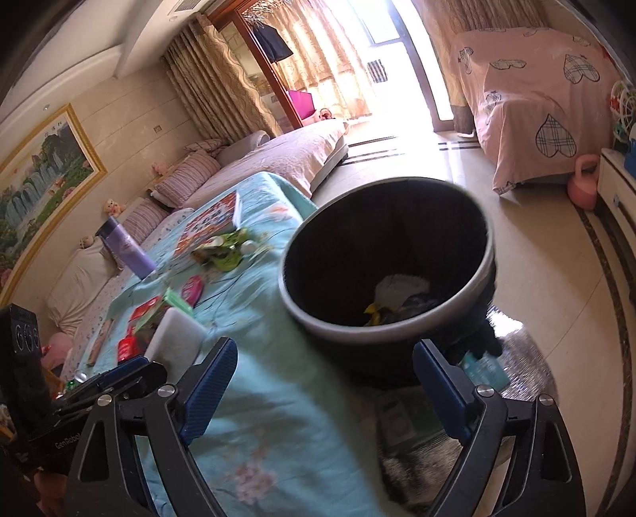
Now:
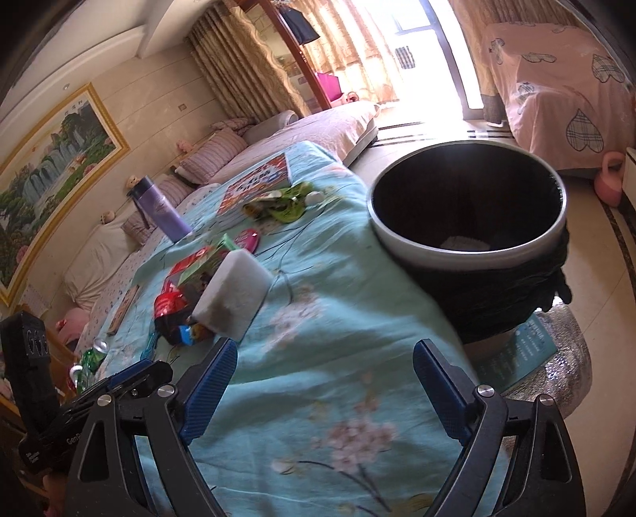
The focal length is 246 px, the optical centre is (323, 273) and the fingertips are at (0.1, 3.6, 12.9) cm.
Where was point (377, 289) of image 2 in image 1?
[277, 352]
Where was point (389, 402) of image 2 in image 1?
[273, 455]
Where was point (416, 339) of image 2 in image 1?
[294, 407]
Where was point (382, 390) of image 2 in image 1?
[269, 444]
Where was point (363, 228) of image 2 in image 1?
[275, 288]
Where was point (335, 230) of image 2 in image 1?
[256, 286]
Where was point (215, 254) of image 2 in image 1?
[160, 307]
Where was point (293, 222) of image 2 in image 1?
[230, 271]
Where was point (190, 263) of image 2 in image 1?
[144, 311]
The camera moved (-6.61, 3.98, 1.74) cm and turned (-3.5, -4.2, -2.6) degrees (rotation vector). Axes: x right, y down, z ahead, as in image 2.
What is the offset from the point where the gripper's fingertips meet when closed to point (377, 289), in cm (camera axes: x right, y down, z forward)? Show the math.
Same point in image 1: (277, 352)
Lens distortion: small
With the camera's turn undone = (277, 352) rotated by (3.5, 4.2, 2.6) degrees = (293, 333)
Disparity in x = 293 - 377 = -84 px
Pixels from centre = 293 - 323 = -30 px
Depth = (focal length · move right - pixels from centre · move ahead) / disparity = (246 · (-6.61) - (-30) · 1.74) / (-84) = (-1626.06 - (-52.2)) / (-84) = -1573.86 / (-84) = 18.7 cm
Right of the camera = (x - centre x) · depth / focal length = (377 - 323) · 18.7 / 246 = 4.1 cm
Down from the camera = (y - centre y) · depth / focal length = (289 - 273) · 18.7 / 246 = 1.2 cm
Offset = (right, down, depth) - fingertips = (4.1, 1.2, 18.7) - (0.1, 3.6, 12.9) = (4.0, -2.4, 5.8) cm
Between the fingers? no
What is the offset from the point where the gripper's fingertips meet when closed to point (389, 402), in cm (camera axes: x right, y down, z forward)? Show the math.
Same point in image 1: (273, 455)
Lens distortion: too large to triangulate
Depth by eye ≈ 12.1 cm
Right of the camera ≈ 3.7 cm
Down from the camera ≈ 7.3 cm
Offset = (right, down, depth) - fingertips = (3.7, 7.3, 12.1) - (0.1, 3.6, 12.9) = (3.6, 3.7, -0.8) cm
Between the fingers? no
